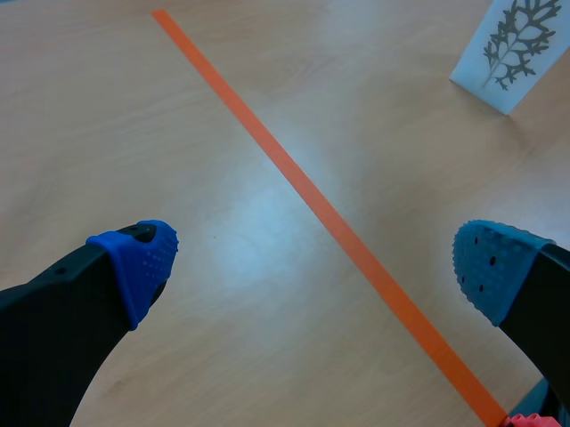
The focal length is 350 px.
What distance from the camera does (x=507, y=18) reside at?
1.270 ft

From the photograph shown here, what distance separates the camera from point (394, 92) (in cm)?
43.9

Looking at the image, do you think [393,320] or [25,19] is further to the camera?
[25,19]

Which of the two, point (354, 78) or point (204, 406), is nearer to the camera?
point (204, 406)

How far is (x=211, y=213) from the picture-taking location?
1.047ft

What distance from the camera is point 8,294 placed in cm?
6.1

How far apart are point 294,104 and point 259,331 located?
25.9 centimetres

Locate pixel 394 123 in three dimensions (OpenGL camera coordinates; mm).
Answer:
(124, 114, -408)

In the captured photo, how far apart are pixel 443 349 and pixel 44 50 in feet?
1.724

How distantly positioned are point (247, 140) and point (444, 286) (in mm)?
238

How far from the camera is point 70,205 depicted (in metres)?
0.308

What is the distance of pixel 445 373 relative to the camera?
0.270 metres

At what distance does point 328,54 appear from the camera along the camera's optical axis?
0.462 meters

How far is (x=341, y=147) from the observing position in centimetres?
37.8

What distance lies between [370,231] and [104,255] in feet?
0.897

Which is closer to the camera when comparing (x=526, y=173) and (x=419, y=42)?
(x=526, y=173)

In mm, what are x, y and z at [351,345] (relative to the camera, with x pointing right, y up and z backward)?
(49, -98, -273)
